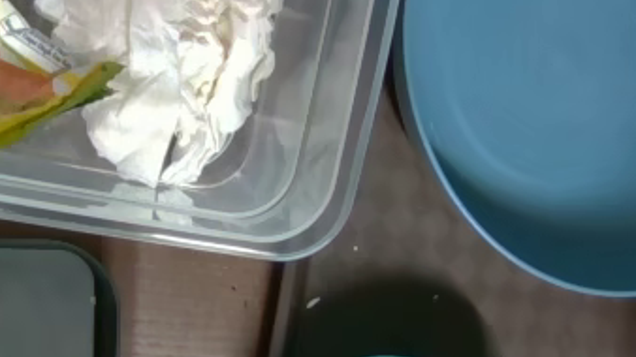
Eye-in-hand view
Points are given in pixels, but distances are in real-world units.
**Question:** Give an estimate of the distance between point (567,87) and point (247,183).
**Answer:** 16.0 cm

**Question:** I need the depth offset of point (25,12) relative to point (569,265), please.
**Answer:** -4.0 cm

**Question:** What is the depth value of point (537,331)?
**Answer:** 30.3 cm

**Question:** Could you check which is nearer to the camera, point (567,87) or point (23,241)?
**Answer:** point (23,241)

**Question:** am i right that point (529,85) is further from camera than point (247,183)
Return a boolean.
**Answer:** true

